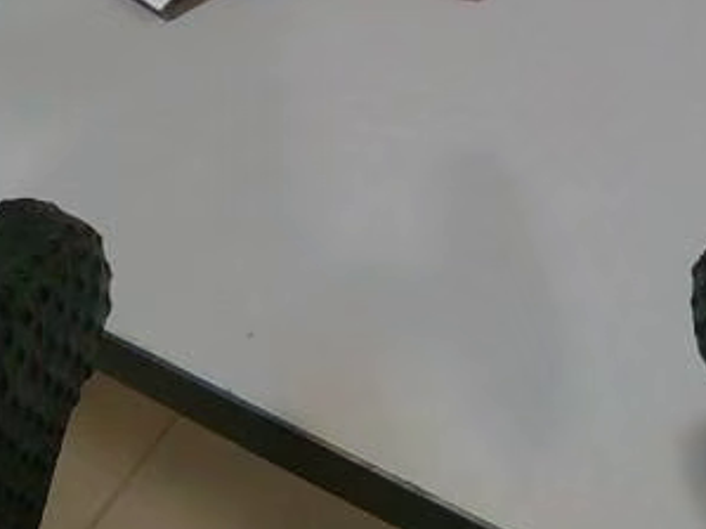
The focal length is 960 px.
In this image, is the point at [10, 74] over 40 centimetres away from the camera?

No

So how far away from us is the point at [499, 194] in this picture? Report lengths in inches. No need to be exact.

7

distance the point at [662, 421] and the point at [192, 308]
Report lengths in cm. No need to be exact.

8

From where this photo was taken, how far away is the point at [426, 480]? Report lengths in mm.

151

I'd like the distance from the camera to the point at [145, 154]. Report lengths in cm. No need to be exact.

20

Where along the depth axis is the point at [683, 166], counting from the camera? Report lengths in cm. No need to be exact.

19

